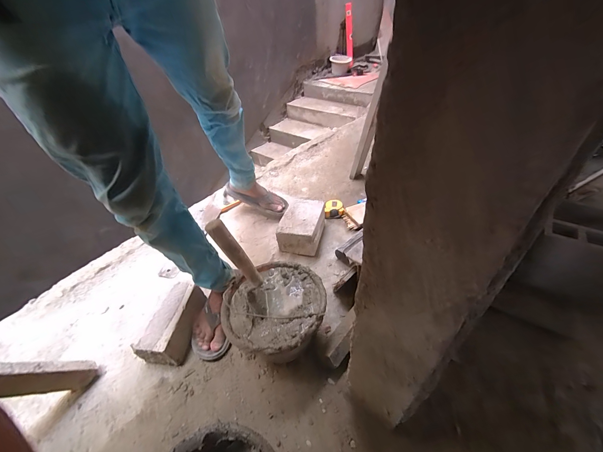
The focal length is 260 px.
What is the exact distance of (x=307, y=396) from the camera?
1.936 ft

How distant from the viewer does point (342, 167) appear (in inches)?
51.43

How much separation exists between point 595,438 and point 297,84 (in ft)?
9.170

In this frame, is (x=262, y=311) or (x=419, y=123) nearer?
(x=419, y=123)

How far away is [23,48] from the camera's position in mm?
317

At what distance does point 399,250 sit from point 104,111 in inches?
18.10

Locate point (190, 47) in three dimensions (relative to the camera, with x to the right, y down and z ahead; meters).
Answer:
(-0.214, -0.343, 0.499)

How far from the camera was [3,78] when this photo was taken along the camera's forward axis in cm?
33.0

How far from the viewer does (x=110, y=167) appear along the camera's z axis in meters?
0.406

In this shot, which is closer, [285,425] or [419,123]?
[419,123]

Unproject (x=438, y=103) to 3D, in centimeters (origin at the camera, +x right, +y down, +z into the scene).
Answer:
(8.3, -7.4, 15.7)

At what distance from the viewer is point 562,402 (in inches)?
21.62

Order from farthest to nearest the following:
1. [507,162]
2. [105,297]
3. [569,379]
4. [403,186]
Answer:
1. [105,297]
2. [569,379]
3. [403,186]
4. [507,162]

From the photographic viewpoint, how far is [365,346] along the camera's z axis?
1.288ft

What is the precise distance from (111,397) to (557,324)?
1.104m

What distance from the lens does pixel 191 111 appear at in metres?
1.736

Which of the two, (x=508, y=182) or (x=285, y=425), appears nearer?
(x=508, y=182)

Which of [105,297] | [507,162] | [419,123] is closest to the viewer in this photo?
[507,162]

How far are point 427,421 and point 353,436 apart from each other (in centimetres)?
15.6

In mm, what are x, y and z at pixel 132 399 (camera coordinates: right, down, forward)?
(-404, 414, 620)

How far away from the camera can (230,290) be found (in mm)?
642

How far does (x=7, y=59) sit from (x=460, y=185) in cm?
51.8

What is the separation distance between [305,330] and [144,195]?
1.311 ft
